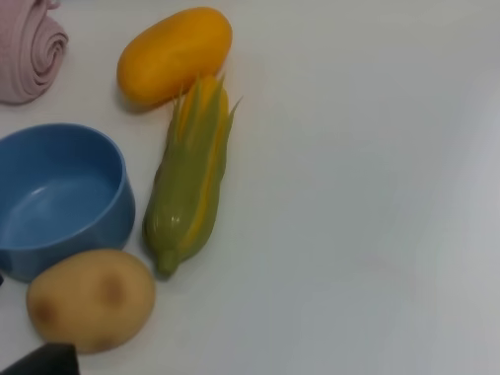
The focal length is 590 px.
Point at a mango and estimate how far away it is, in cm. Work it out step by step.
Position in the image: (175, 54)
Edge pixels: (120, 86), (230, 25)
Span in pixels = √((230 - 120)² + (86 - 25)²) = 126 px
Real span ≈ 11.5 cm
Distance from the camera = focal length · real span / span in pixels = 590 · 11.5 / 126 = 53.8 cm
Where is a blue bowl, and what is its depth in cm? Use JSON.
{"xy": [59, 197], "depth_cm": 47.0}
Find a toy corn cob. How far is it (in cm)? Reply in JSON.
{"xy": [189, 178], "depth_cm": 43.4}
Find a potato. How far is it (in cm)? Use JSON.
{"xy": [92, 299], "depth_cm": 35.7}
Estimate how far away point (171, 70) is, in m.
0.513
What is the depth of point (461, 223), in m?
0.468
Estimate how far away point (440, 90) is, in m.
0.568
